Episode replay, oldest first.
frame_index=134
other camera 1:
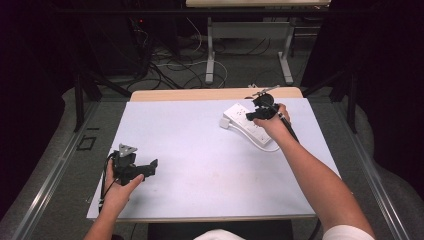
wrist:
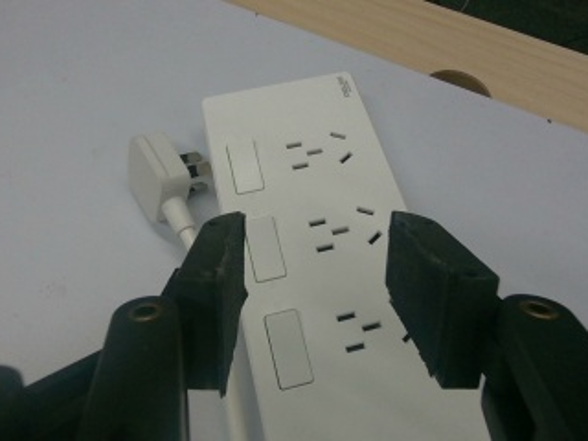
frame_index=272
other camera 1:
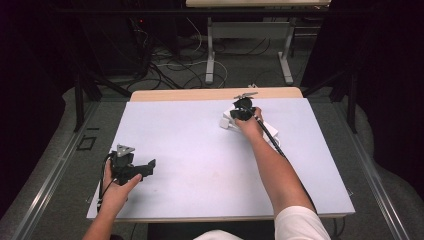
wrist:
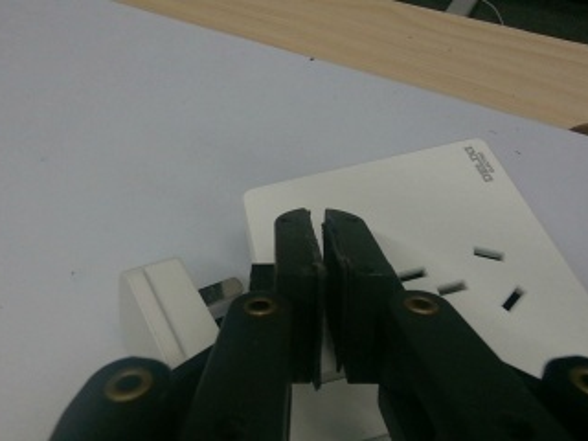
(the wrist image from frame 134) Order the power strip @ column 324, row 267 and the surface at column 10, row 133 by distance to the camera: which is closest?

The power strip @ column 324, row 267 is closer.

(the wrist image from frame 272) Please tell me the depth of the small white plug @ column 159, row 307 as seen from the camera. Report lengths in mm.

I'd estimate 99mm.

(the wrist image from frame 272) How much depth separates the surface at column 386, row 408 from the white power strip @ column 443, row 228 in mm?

by 47mm

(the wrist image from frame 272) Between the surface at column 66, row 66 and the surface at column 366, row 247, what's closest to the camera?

The surface at column 366, row 247 is in front.

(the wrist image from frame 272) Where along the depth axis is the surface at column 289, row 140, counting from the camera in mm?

The camera is 172mm from the surface at column 289, row 140.

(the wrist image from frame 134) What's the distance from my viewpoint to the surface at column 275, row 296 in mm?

Close to 169mm.

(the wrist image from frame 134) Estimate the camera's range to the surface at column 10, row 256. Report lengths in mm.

Roughly 198mm.

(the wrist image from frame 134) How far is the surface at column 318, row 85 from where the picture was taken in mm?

It's about 217mm away.

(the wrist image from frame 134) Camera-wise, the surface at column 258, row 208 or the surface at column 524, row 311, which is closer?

The surface at column 524, row 311, I think.

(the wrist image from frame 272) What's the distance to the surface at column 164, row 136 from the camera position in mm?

177mm or so.

